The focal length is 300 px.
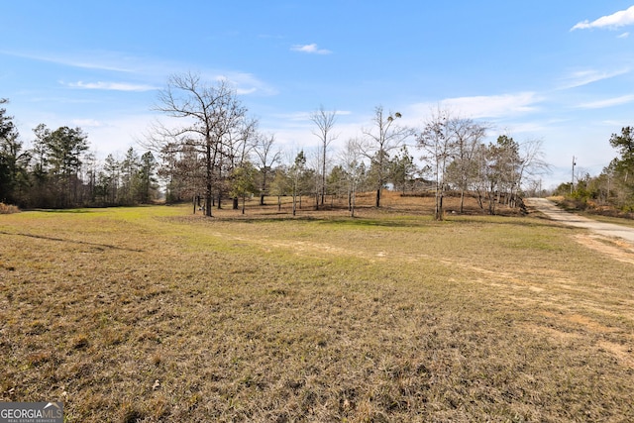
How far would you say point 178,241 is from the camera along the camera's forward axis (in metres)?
12.1

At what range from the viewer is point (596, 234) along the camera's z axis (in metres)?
17.1

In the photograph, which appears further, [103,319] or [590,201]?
[590,201]

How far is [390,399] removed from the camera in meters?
3.10

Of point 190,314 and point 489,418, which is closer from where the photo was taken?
point 489,418

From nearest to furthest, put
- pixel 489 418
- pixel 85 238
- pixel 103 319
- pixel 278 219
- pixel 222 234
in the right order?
pixel 489 418 < pixel 103 319 < pixel 85 238 < pixel 222 234 < pixel 278 219

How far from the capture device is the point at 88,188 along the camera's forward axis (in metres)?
51.0

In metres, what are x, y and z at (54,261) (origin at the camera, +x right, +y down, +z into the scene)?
(-6.52, 1.23, 7.38)

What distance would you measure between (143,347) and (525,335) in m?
5.63

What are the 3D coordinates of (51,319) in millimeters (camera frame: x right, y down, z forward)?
(-3958, 1607, 4410)

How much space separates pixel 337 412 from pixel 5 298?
5.73m

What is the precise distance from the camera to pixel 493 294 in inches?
262

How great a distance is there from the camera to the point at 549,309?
5.78 metres

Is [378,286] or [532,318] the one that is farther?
[378,286]

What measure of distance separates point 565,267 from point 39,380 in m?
12.3

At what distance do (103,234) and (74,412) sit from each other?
12.0 m

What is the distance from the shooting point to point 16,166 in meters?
33.6

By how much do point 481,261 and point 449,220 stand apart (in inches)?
602

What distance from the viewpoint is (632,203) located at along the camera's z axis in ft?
90.2

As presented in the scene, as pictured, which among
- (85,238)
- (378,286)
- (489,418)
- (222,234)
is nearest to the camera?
(489,418)

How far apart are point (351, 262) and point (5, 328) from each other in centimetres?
768

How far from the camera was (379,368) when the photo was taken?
12.0 feet

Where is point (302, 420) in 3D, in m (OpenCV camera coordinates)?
(-0.14, 1.98, 2.81)
